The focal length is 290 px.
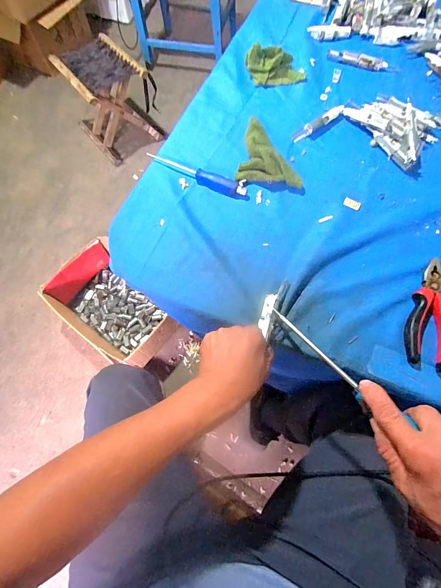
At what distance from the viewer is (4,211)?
1272 millimetres

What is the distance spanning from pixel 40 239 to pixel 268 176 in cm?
110.8

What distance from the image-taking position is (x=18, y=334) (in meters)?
1.060

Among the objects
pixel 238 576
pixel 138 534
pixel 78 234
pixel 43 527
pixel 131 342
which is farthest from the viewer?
pixel 78 234

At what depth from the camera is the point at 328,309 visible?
0.413 meters

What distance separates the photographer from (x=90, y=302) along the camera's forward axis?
3.517ft

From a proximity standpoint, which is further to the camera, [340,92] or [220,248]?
[340,92]

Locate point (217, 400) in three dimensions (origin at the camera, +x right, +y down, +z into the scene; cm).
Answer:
(-0.3, 10.9, 30.2)

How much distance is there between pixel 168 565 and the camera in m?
0.377

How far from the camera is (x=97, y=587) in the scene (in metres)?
0.371

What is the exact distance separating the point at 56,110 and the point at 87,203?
0.587 metres

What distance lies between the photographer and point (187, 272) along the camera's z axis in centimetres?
44.0

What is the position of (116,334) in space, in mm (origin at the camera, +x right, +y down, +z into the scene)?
(-362, 141, 1028)

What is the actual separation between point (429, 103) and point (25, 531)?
2.775 ft

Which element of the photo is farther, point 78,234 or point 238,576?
point 78,234

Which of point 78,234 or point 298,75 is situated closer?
point 298,75

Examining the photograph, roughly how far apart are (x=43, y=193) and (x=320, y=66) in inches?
48.79

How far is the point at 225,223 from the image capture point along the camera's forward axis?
18.45 inches

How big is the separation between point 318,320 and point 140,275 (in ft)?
0.869

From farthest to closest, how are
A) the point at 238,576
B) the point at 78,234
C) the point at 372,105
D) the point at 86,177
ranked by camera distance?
the point at 86,177 > the point at 78,234 > the point at 372,105 > the point at 238,576

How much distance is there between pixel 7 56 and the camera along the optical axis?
5.084 feet

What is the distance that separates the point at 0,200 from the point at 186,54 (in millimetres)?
1214

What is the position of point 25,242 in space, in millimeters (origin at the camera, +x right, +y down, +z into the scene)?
(-793, -209, 1200)
